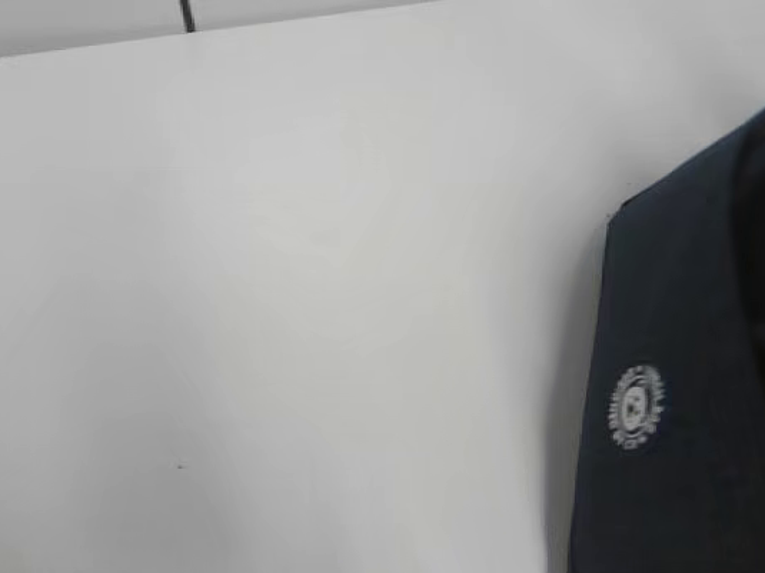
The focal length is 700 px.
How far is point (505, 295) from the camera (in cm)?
37.2
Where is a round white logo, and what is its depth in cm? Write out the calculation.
Position in the image: (635, 409)
Endpoints: (622, 448), (649, 366)
Span in the image = sqrt((649 - 622)^2 + (448 - 366)^2) = 86 px
Actual span ≈ 3.2 cm
Depth = focal length * actual span / span in the image = 700 * 3.2 / 86 = 26.0 cm
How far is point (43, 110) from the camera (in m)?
0.40
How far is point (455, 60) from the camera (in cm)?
45.1
